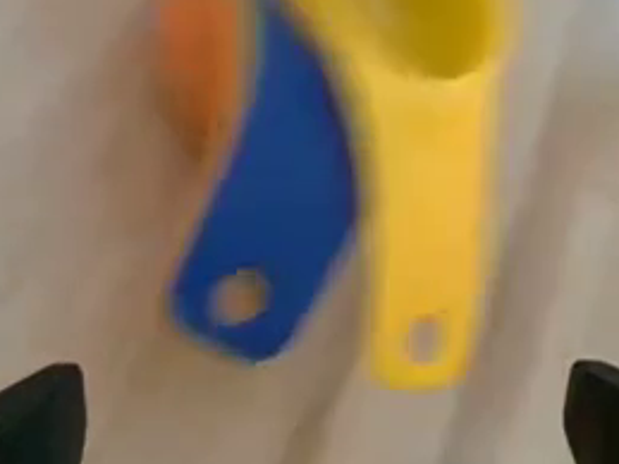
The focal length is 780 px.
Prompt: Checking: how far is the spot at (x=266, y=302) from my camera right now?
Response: Looks like 16.0 centimeters.

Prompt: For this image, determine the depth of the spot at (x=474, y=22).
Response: 20.5 centimeters.

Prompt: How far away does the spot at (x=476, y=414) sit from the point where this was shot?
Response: 24.2 centimeters or so.

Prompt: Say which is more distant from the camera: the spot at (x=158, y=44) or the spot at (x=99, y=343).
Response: The spot at (x=158, y=44) is further.

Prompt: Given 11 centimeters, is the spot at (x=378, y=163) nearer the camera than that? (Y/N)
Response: N

